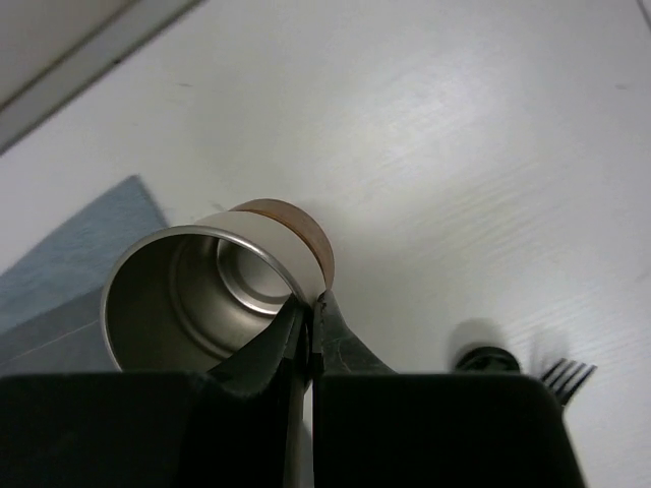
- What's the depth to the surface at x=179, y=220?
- 28.7 cm
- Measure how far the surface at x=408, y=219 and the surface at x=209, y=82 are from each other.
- 16.1 cm
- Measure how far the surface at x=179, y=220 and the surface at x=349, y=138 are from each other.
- 13.3 cm
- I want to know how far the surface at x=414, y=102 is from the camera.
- 24.4 cm
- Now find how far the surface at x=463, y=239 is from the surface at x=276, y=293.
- 12.4 cm
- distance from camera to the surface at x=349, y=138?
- 25.6 cm
